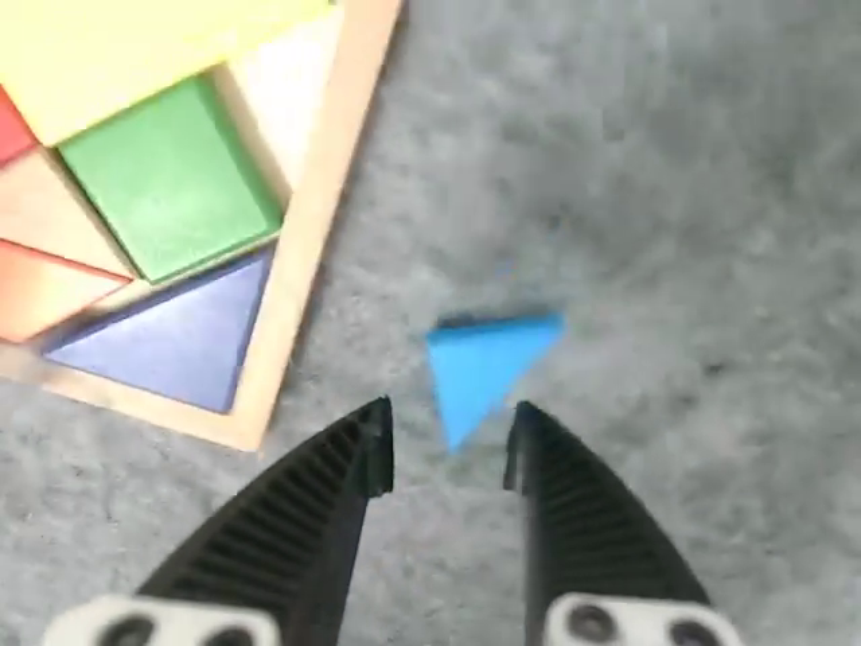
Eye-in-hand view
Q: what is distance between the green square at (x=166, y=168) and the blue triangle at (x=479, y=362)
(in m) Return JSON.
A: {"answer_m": 0.085}
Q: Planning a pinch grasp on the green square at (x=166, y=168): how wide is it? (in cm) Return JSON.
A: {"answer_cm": 3.6}
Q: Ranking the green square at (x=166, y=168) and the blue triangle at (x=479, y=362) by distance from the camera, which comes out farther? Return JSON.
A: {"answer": "blue triangle"}
